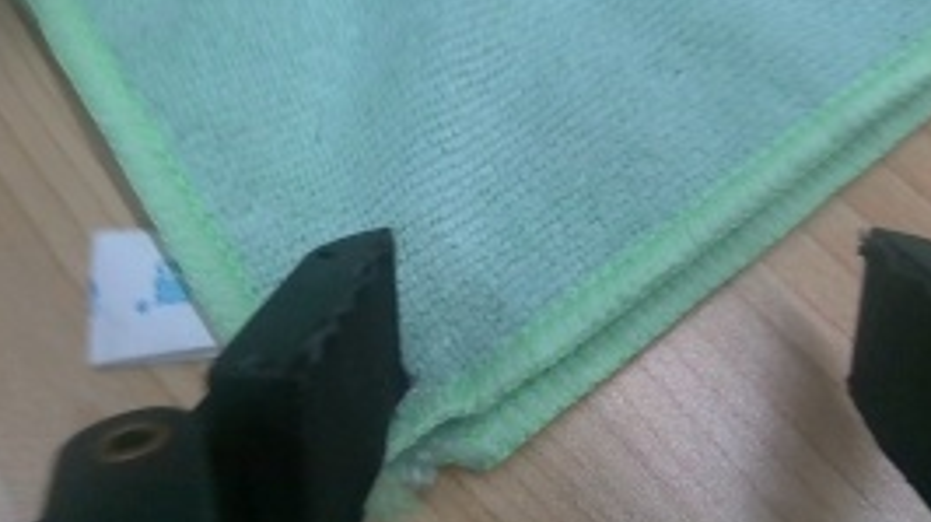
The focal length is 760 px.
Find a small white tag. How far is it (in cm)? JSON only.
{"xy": [148, 331], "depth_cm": 11.5}
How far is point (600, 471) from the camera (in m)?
0.108
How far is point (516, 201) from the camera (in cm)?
10.6
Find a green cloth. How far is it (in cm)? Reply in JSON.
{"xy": [544, 40], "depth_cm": 12.4}
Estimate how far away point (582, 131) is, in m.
0.114
